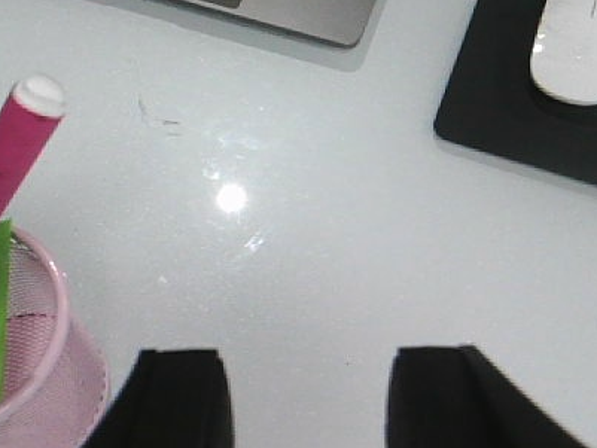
Of the spot at 511,343 and the spot at 566,101, the lower depth value goes to the spot at 511,343.
Seen from the camera, the spot at 569,271 lies further off than the spot at 32,417 by about 0.115 m.
The 3D distance between the spot at 194,442 and the spot at 566,101 comes to 0.421 m.
From the lens, the spot at 152,2 is about 0.494 m away.
The camera sees the spot at 194,442 at a depth of 0.090 m.
Looking through the camera, the spot at 387,338 is about 0.386 m away.
From the spot at 152,2 to the spot at 32,417 it is 0.304 m.
The estimated distance from the spot at 387,338 to the spot at 511,343 is 0.064 m.
